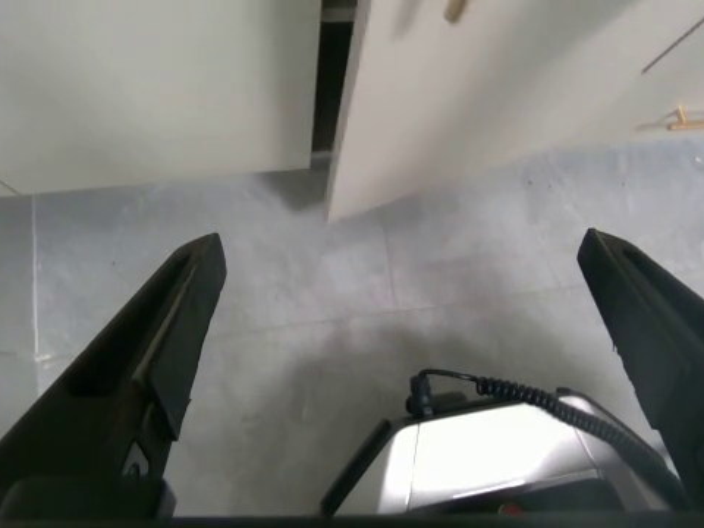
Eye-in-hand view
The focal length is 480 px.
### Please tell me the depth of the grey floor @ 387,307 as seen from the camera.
80.0cm

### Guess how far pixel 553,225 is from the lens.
87.0cm

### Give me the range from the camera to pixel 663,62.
55.8cm

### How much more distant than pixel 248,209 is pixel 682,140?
16.7cm

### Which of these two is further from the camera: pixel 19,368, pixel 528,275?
pixel 528,275

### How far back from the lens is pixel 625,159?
92.6cm

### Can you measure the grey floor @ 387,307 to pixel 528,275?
26.3cm

